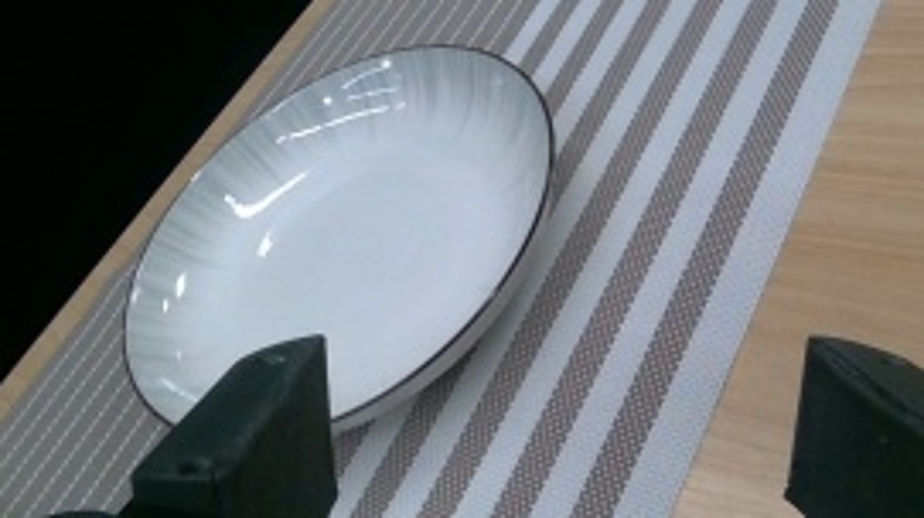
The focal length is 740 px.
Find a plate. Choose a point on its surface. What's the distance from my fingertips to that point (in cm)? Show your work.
Where the fingertips would meet: at (561, 383), depth ~ 11.2 cm
Plate: at (346, 230), depth ~ 30.9 cm
Ahead = object depth - fingertip depth = 30.9 - 11.2 = 19.7 cm
Right of the fingertips ~ -7.4 cm
Down from the fingertips ~ -5.2 cm
Distance = sqrt(ahead**2 + right**2 + down**2) = sqrt(19.7**2 + (-7.4)**2 + (-5.2)**2) = 21.7 cm
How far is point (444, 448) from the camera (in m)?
0.23
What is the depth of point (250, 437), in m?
0.08
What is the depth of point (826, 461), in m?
0.09
